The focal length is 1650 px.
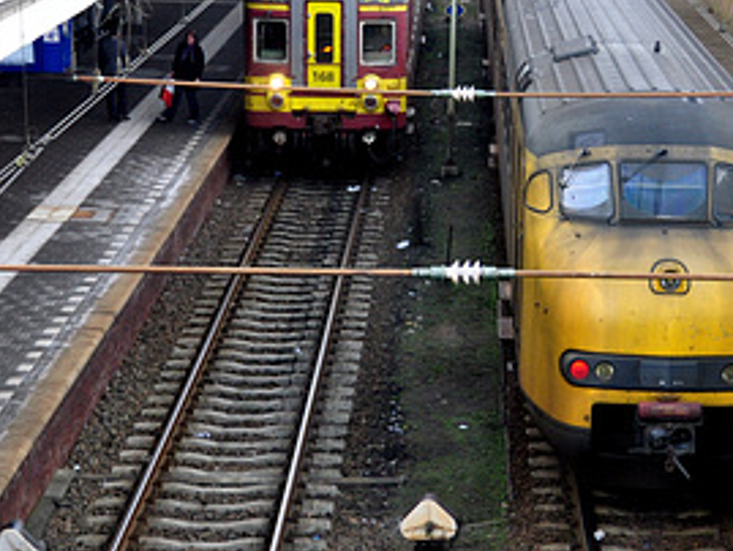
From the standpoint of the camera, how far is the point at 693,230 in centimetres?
1215

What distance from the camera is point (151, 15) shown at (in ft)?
114

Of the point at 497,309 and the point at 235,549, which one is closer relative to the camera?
the point at 235,549

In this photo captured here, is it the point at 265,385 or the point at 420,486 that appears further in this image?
the point at 265,385

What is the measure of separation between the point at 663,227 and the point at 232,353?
227 inches

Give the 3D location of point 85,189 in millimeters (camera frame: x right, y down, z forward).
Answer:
(-3547, -1093, 21152)

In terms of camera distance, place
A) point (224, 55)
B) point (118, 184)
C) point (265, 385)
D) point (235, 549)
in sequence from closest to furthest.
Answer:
point (235, 549), point (265, 385), point (118, 184), point (224, 55)

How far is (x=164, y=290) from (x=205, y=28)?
16.1 meters

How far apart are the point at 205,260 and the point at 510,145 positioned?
4.47m

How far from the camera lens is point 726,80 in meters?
14.8

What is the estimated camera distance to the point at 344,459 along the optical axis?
547 inches

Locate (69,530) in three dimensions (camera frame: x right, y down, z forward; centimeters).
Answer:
(-220, 189, 1250)

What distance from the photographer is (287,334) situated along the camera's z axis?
17285 mm

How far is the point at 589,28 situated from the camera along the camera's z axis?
1634cm

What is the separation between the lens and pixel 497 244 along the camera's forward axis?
2009 centimetres

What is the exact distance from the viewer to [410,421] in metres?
14.7

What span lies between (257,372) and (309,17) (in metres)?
7.76

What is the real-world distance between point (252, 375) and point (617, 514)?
4.59 m

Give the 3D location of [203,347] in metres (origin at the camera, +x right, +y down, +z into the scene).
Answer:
(-1.61, 0.71, 16.48)

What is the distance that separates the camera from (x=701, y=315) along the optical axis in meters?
11.7

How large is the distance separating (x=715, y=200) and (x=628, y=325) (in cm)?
132

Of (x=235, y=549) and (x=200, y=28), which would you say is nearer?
(x=235, y=549)

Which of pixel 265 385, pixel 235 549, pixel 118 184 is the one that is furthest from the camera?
pixel 118 184
